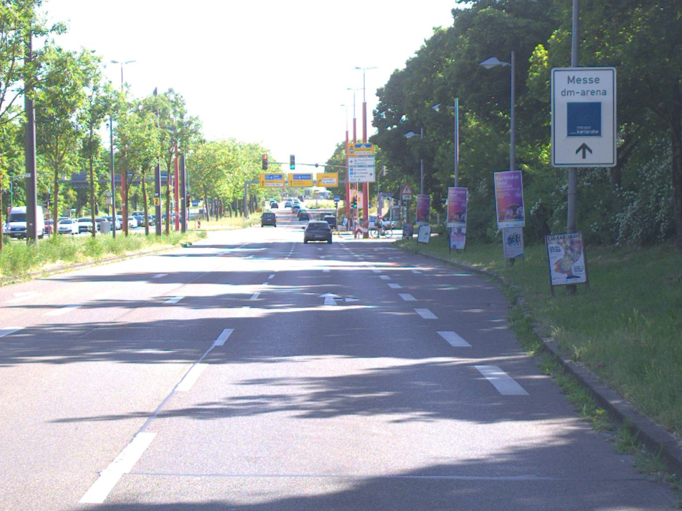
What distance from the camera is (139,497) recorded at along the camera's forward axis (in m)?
9.36

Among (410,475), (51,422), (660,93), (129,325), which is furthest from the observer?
(660,93)

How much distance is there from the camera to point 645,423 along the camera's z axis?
472 inches

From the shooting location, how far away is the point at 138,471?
33.6 ft

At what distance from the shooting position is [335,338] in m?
21.7

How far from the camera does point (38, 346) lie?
19768 millimetres

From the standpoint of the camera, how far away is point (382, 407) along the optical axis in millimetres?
13946

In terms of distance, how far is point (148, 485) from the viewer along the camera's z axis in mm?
9668

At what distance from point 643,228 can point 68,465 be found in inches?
1534

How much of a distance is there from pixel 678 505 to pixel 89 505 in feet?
10.4

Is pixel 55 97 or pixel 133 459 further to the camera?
pixel 55 97

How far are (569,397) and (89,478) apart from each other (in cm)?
604

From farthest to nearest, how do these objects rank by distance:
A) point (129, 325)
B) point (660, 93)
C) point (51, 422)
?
point (660, 93) > point (129, 325) > point (51, 422)

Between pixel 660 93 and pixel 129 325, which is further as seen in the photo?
pixel 660 93

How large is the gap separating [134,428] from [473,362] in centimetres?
678

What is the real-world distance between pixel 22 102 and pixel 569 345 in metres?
29.1

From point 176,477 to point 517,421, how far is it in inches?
149

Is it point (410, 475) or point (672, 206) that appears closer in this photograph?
point (410, 475)

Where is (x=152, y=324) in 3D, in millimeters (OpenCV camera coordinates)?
(-2672, 975, 24251)

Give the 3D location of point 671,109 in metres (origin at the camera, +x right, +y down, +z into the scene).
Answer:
(7.62, -3.35, 39.74)

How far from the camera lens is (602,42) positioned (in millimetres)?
36375

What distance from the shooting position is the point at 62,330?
22.9m

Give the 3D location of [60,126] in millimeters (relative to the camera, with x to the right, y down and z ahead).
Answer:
(-8952, -4101, 54398)
